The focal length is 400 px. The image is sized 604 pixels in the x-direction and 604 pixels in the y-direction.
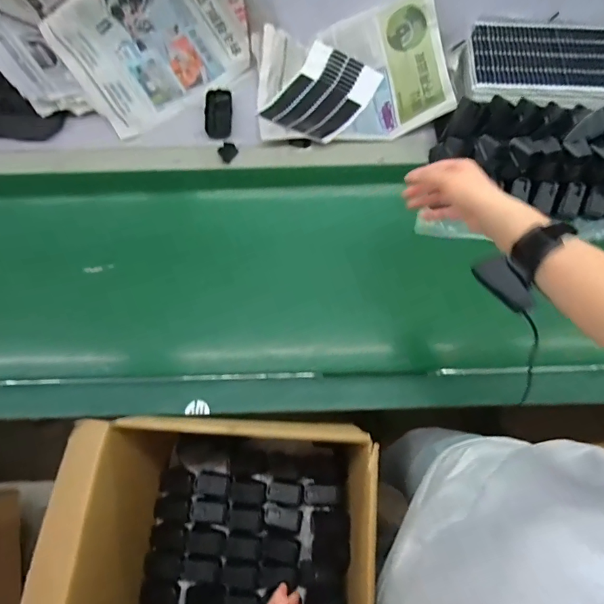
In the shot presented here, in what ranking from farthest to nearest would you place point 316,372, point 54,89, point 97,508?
point 54,89 → point 316,372 → point 97,508

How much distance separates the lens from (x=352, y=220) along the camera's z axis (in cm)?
81.0

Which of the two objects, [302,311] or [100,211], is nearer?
[100,211]

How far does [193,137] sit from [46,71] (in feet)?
1.041

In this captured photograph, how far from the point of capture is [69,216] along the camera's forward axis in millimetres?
655

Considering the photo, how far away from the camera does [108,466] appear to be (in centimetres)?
53.8

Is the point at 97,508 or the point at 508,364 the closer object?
the point at 97,508

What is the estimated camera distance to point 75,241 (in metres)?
0.663

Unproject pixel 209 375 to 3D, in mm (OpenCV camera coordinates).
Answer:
(-151, 121, 656)

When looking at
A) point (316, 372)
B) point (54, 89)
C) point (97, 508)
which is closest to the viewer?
point (97, 508)

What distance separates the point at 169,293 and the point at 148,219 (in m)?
0.141

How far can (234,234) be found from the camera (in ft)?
2.660

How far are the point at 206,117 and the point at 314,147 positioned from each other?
21.6cm

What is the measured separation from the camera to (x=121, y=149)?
29.89 inches

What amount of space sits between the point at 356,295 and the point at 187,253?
0.349m

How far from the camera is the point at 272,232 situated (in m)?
0.826

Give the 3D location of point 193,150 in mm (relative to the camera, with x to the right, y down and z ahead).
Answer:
(-207, -289, 763)

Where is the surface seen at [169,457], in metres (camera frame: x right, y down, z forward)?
(-0.257, 0.302, 0.778)

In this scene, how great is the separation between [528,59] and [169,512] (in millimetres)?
1129

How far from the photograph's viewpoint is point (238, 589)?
28.00 inches

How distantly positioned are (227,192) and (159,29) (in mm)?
328

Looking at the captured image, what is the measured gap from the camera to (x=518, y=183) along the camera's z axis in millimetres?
718

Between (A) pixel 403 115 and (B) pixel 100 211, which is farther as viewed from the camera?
(A) pixel 403 115
